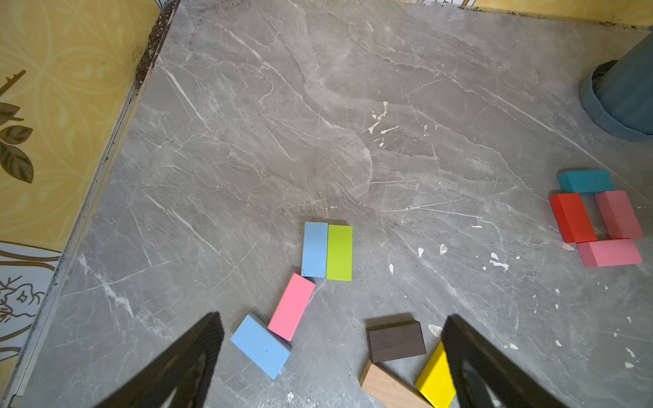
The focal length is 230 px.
<question>If the end effector should aim straight at the sky-blue block at [259, 343], what in-plane move is needed? Answer in m.</question>
<answer>Move the gripper 0.073 meters to the left and 0.150 meters down.</answer>
<question>Hey, is the hand aimed at the lime-green block at [341, 233] to within about 0.04 meters? Yes or no?</question>
<answer>No</answer>
<question>Is the red block at [572, 217] to your left, gripper-wise? Yes or no?</question>
<answer>No</answer>
<question>What's the fingertip-to-target distance if the target is the yellow block at [434, 383]? Answer in m.</question>
<answer>I'd put it at 0.221 meters.</answer>
